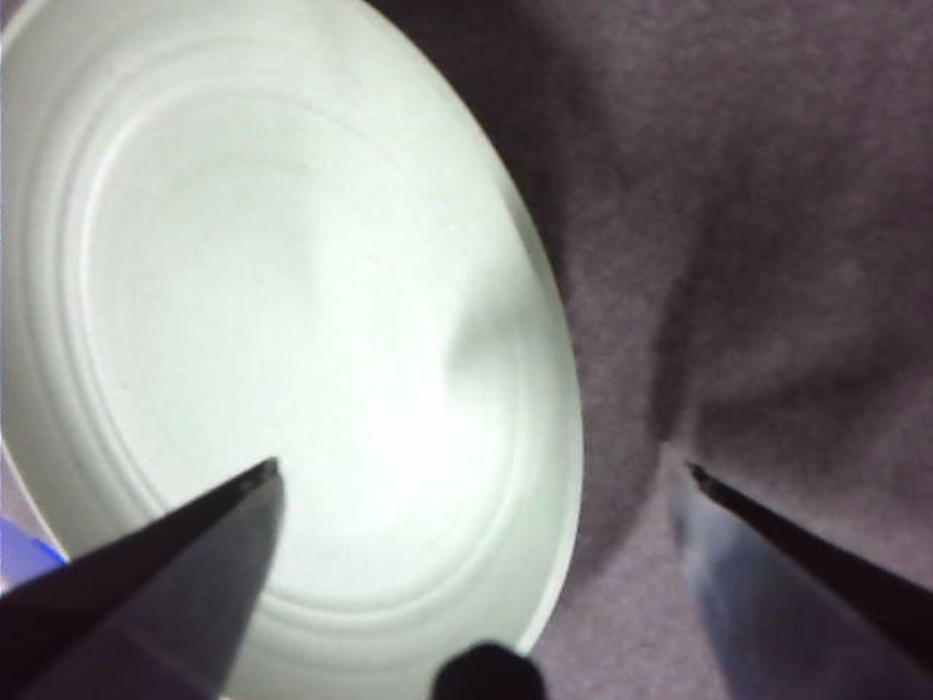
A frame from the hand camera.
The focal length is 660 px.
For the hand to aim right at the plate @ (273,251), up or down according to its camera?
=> In the picture, up.
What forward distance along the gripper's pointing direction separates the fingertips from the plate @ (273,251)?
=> Roughly 5.4 centimetres.
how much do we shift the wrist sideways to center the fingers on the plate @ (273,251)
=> Best guess: 5.3 centimetres to the left.
